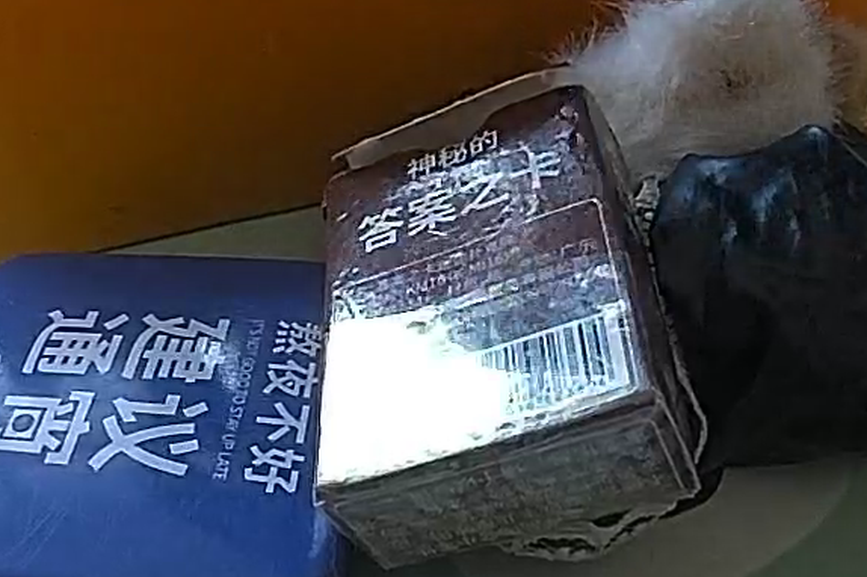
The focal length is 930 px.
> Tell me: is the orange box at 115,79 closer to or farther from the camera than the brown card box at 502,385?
farther
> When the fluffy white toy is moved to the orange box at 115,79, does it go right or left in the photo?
left
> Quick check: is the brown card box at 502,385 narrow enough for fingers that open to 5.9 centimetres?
yes
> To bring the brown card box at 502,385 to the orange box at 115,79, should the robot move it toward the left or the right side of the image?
left
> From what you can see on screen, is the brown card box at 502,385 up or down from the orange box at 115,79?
down
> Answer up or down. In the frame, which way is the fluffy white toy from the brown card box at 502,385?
up
